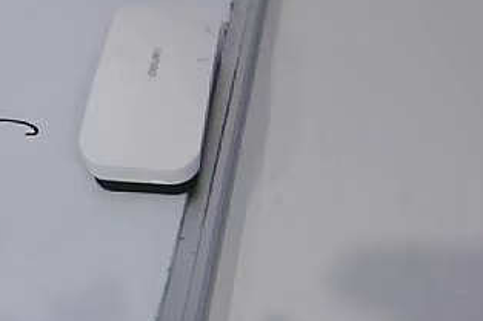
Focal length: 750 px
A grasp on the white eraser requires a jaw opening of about 6.1 centimetres.
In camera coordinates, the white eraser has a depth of 38.7 centimetres.
